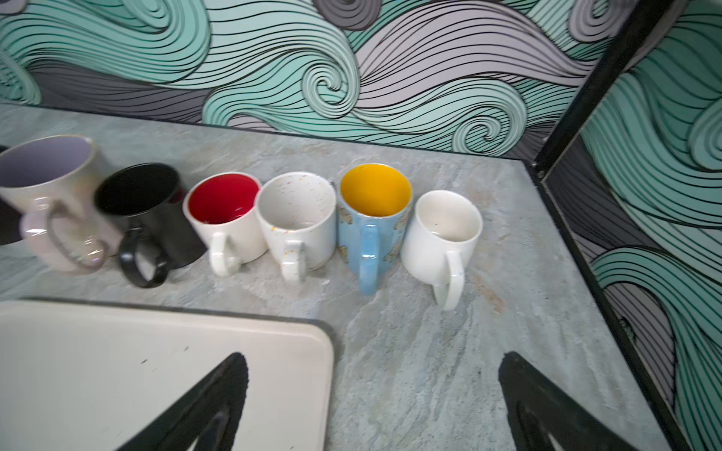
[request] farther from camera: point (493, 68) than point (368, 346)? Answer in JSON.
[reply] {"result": true}
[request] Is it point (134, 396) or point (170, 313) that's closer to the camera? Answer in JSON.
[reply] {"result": "point (134, 396)"}
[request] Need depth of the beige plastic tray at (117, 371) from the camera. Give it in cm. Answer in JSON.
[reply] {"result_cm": 25.0}
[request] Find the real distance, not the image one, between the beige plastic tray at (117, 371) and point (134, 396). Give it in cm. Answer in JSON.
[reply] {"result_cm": 3.4}
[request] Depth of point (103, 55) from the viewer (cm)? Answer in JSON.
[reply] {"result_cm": 47.6}
